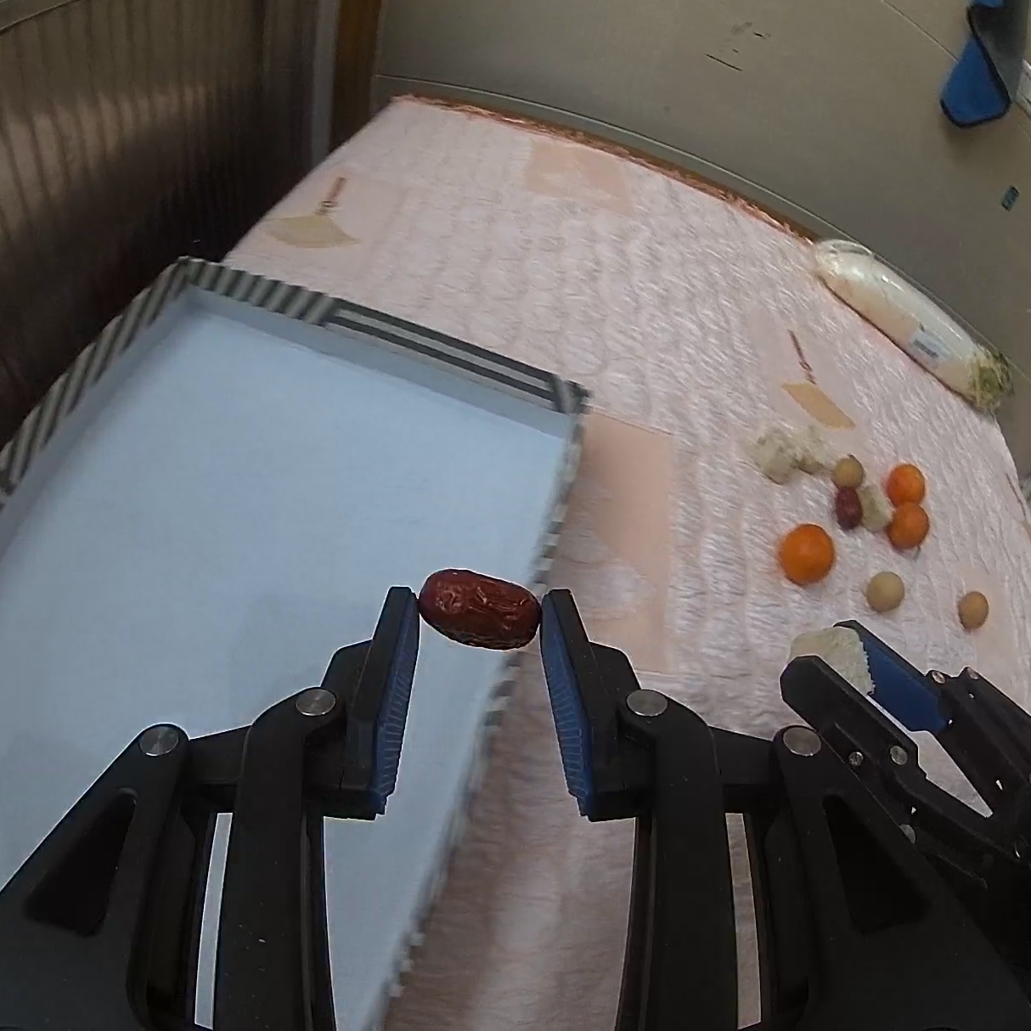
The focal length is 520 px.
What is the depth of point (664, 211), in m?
0.435
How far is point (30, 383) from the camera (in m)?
0.276
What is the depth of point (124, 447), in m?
0.205
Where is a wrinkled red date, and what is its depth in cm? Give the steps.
Position in the image: (481, 611)
Opposite edges: (468, 643), (488, 577)
Apparent size = √((488 - 468)² + (643 - 577)²) = 69 px
True size ≈ 1.6 cm
Depth = focal length × true size / apparent size = 520 × 1.6 / 69 = 12.1 cm
